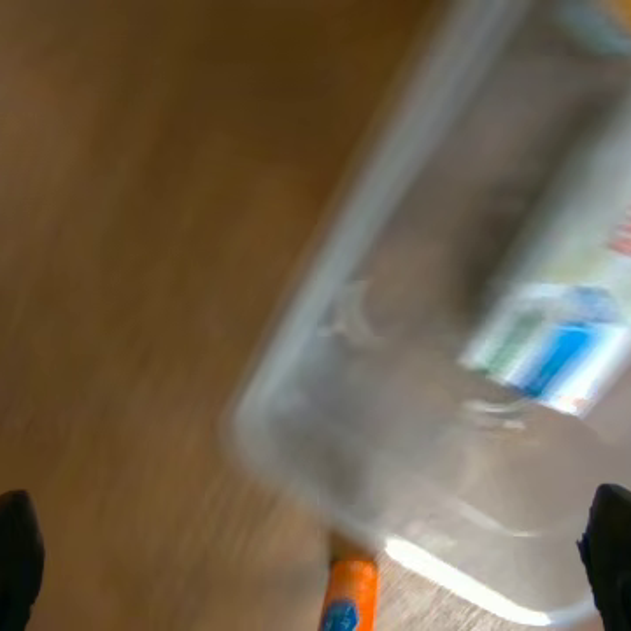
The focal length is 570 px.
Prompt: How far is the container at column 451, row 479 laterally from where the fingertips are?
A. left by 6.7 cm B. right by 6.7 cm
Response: B. right by 6.7 cm

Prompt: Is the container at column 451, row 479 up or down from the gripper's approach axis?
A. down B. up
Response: A. down

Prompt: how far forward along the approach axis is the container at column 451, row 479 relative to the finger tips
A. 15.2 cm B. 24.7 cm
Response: A. 15.2 cm

